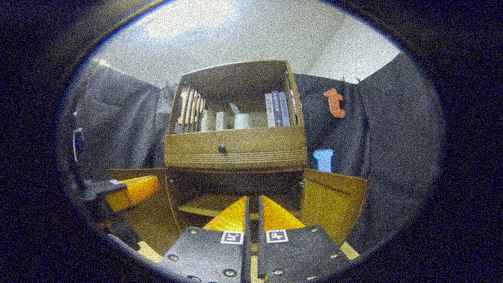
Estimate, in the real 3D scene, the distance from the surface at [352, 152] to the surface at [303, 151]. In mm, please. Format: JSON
{"value_mm": 710}
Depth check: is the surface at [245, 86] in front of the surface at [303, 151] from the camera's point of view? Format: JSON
{"value": false}
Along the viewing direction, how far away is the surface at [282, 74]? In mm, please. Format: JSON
{"value_mm": 585}
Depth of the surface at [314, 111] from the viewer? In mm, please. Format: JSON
{"value_mm": 845}
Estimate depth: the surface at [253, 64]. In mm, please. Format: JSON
{"value_mm": 510}
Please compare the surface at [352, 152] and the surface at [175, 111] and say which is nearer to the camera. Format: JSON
{"value": "surface at [175, 111]"}
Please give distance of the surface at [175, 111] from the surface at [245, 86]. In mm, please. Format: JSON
{"value_mm": 450}
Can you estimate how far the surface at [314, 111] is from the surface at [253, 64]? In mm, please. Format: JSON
{"value_mm": 604}
